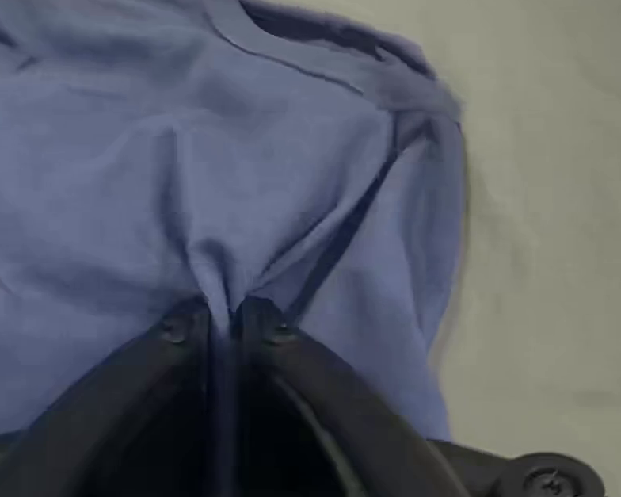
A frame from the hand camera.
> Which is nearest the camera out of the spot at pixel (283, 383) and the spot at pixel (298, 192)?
spot at pixel (283, 383)
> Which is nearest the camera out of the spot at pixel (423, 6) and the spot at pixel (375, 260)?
spot at pixel (375, 260)
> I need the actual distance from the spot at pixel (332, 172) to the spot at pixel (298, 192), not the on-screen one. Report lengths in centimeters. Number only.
1.5
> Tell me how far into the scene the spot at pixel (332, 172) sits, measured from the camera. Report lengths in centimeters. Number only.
14.9
